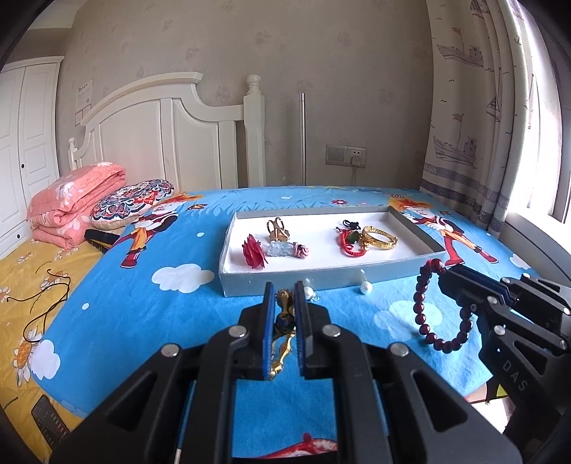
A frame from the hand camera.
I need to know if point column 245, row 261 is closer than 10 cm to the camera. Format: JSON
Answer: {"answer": false}
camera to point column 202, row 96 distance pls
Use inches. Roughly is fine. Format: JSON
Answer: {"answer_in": 33}
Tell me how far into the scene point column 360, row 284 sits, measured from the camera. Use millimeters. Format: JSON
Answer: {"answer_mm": 236}
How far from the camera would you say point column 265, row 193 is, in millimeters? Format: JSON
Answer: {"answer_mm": 554}
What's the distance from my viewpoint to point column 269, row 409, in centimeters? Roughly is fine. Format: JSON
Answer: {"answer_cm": 12}
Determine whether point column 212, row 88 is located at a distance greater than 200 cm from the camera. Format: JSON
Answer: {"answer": false}
